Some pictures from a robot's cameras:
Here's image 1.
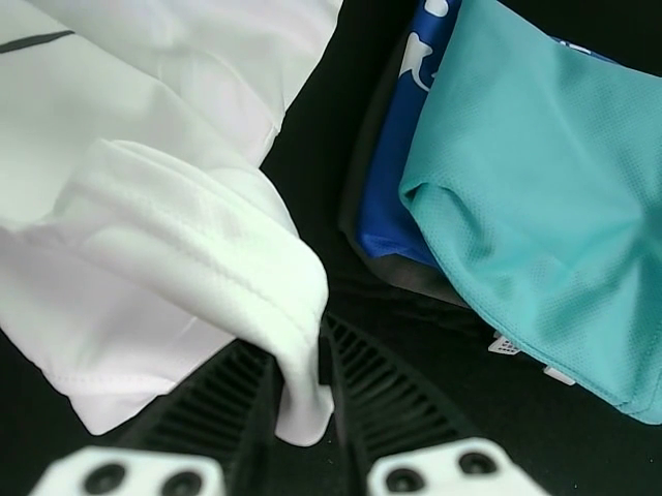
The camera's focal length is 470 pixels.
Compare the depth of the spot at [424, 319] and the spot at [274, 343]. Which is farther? The spot at [424, 319]
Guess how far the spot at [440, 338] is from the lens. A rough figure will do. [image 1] ~10 in
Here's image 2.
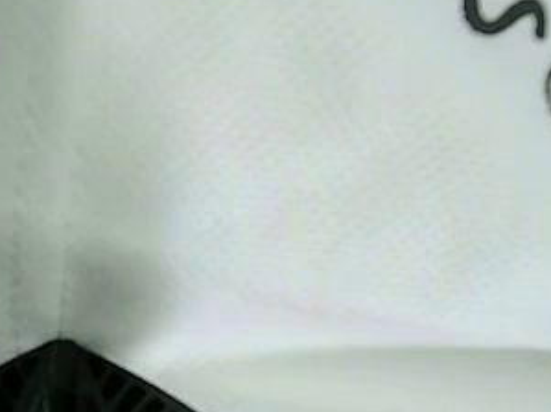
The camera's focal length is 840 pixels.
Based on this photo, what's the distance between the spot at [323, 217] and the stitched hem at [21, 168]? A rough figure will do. ~2 in
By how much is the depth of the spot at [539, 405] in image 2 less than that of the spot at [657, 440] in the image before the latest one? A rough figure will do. 3 in
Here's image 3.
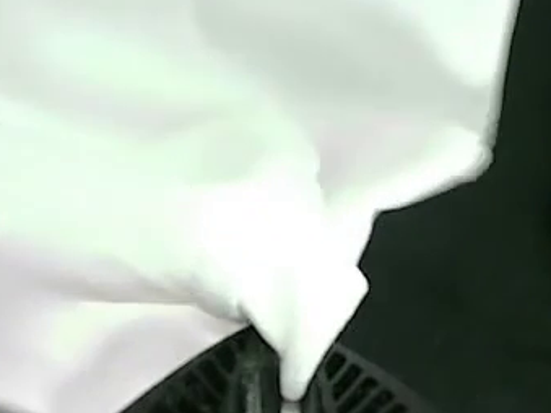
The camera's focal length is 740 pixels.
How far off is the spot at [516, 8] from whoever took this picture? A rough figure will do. ~8 in
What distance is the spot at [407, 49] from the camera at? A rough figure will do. ~8 in
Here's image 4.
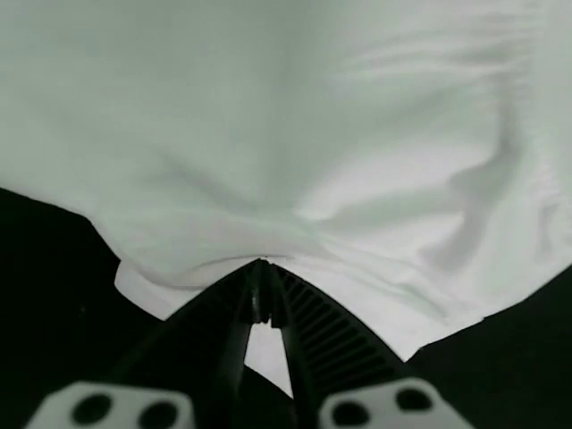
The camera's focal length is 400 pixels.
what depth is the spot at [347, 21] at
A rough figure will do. ~5 in
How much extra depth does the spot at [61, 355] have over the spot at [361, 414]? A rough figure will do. ~5 in
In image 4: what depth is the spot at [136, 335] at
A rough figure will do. ~8 in
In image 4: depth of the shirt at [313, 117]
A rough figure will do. ~5 in
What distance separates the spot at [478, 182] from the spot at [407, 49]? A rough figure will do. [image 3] ~2 in
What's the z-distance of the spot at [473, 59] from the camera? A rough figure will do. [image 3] ~8 in
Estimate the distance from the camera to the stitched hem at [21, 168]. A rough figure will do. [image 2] ~5 in
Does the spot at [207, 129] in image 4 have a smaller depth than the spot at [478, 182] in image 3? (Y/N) Y
